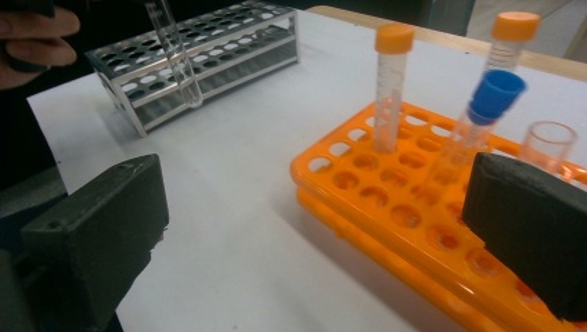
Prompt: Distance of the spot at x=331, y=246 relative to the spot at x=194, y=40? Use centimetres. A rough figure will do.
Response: ~28 cm

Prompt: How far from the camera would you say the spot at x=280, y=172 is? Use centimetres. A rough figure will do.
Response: ~28 cm

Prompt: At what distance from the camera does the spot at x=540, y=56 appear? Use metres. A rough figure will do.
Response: ~0.44 m

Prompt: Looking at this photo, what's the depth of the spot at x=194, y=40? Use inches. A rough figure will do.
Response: ~14 in

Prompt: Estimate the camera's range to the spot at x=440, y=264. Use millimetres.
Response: ~152 mm

